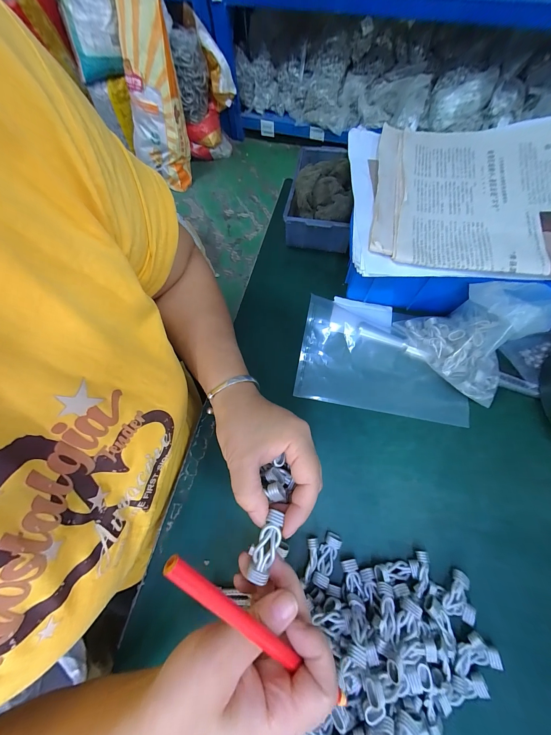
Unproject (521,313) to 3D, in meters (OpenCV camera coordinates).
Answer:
(0.203, -0.045, 0.217)

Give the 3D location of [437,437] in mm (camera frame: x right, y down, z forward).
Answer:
(180, 78, 293)

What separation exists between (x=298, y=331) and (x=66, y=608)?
0.970ft

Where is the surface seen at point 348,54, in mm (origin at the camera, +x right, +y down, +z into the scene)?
(353, -1505, 1261)

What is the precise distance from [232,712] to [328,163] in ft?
1.78

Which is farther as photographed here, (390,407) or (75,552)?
(390,407)

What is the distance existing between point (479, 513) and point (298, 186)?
17.16 inches

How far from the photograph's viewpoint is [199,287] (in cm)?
26.8

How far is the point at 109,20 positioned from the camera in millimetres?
1443

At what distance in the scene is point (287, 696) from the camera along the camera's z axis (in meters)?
0.14

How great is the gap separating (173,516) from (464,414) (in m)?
0.34

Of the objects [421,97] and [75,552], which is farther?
[421,97]

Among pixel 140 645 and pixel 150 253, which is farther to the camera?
pixel 140 645

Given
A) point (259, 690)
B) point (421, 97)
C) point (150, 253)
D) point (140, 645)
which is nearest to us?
point (259, 690)

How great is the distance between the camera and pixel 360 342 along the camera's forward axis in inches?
12.59

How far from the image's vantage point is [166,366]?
0.678 ft

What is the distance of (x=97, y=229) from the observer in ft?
0.48

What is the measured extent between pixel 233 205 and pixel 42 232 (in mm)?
1642

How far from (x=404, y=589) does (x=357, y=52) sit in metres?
1.95

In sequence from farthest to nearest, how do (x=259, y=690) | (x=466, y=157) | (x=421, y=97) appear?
(x=421, y=97), (x=466, y=157), (x=259, y=690)

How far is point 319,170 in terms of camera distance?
367 mm

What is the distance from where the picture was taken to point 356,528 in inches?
10.57

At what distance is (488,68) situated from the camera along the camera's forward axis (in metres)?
1.06
